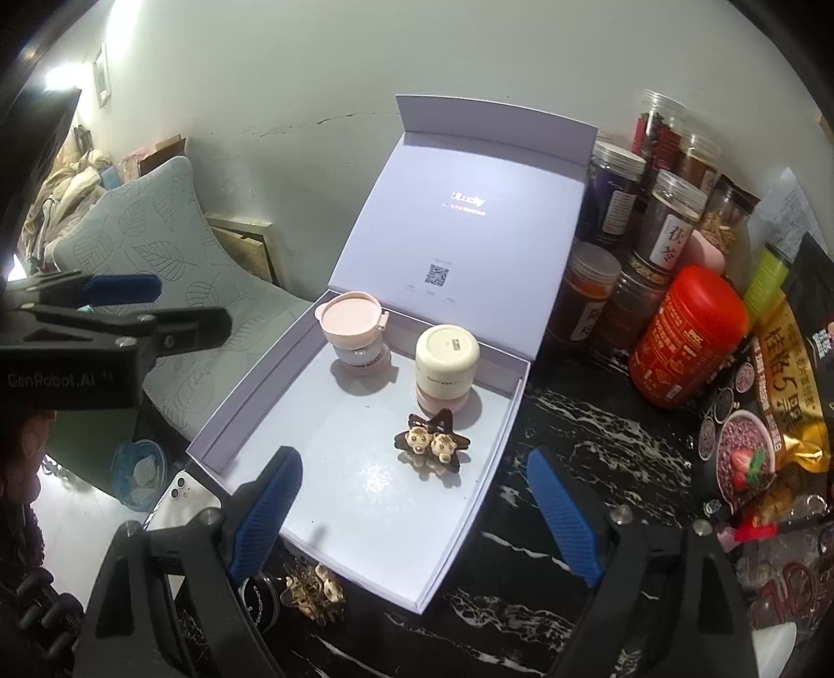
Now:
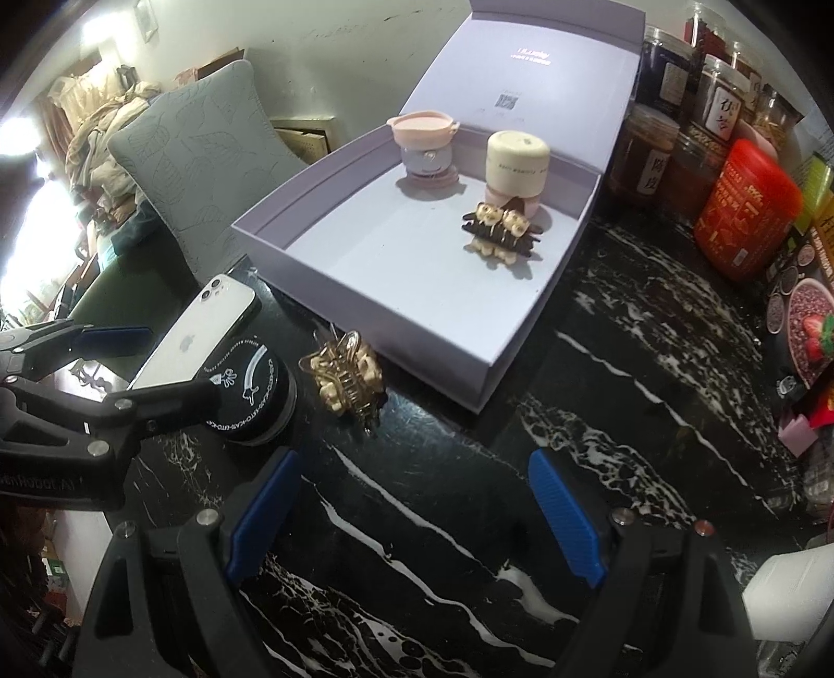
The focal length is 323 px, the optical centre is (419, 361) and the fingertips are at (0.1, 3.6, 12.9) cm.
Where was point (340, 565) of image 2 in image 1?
out of view
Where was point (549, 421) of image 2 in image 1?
[476, 605]
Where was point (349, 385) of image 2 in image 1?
[318, 599]
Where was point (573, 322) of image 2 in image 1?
[497, 519]
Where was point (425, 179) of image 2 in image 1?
[358, 368]
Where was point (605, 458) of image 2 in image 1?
[524, 622]
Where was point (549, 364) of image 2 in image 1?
[476, 560]
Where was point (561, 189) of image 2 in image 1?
[492, 372]
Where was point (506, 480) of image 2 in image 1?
[446, 649]
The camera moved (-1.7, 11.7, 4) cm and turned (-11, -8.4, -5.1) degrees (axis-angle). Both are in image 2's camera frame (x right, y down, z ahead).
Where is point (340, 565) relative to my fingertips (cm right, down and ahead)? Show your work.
Match in image 1: out of view, so can't triangulate
Estimated depth ≈ 15.1 cm
Right of the camera ≈ -4.5 cm
Down from the camera ≈ 11.5 cm
Offset = (right, down, depth) − fingertips = (-4.5, 11.5, 15.1) − (0.1, 3.6, 12.9) = (-4.6, 7.9, 2.2) cm
Between the fingers? no
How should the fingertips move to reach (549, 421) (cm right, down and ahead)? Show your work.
Match in image 1: (476, 605)
Lens distortion: too large to triangulate
Estimated depth ≈ 17.7 cm
Right of the camera ≈ 7.6 cm
Down from the camera ≈ 3.5 cm
Offset = (right, down, depth) − fingertips = (7.6, 3.5, 17.7) − (0.1, 3.6, 12.9) = (7.5, -0.1, 4.8) cm
Between the fingers? no
